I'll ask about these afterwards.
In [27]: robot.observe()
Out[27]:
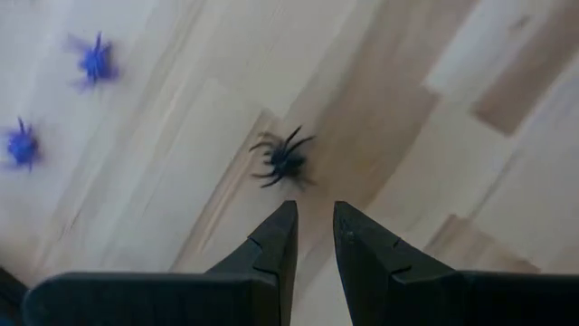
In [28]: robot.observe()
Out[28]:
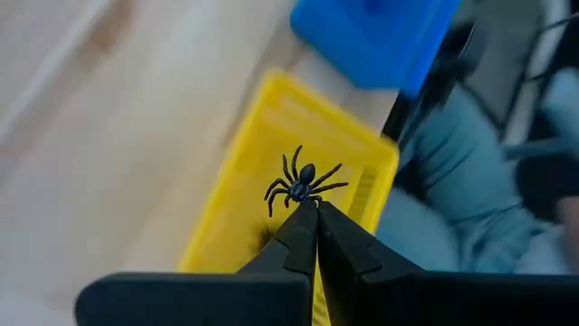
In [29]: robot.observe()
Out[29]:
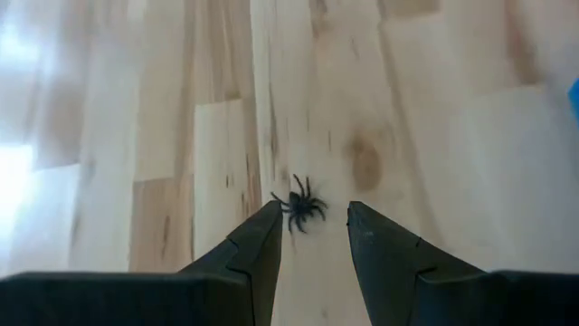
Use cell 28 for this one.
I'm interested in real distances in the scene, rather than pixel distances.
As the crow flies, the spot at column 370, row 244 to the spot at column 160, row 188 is 16.4 cm.
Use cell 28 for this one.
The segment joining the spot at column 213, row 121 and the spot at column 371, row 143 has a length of 11.3 cm.
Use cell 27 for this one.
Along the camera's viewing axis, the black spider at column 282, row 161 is 14.3 cm out.
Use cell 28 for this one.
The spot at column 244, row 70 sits 21.8 cm from the camera.
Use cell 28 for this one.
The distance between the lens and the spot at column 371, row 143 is 20.5 cm.
